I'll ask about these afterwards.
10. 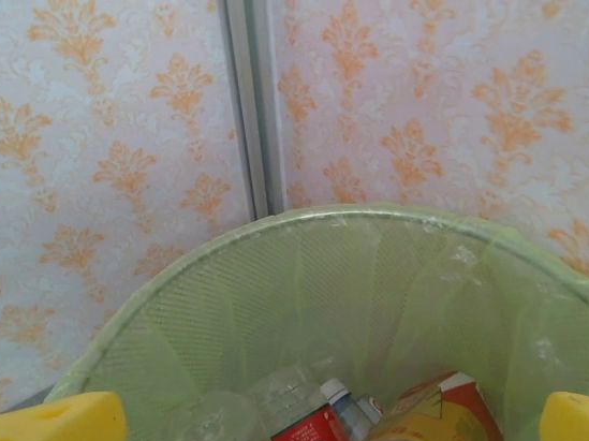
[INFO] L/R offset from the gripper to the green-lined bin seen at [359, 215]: 17 mm to the right.
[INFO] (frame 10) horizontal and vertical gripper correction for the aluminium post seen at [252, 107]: 79 mm to the left; 21 mm up.
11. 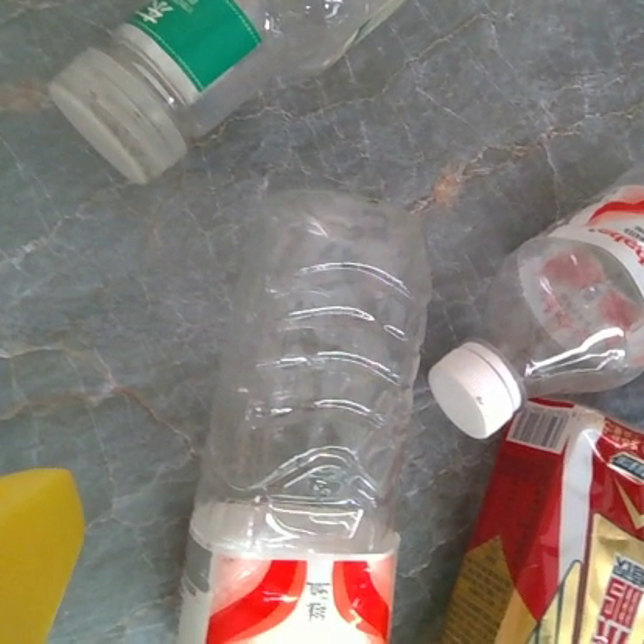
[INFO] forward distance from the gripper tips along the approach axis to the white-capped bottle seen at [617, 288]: 132 mm.
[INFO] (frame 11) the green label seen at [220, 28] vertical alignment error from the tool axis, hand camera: 58 mm up.
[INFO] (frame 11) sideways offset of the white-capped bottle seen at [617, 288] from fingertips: 86 mm to the right.
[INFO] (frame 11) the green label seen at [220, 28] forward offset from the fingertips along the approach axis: 126 mm.
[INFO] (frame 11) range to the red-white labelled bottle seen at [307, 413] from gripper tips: 83 mm.
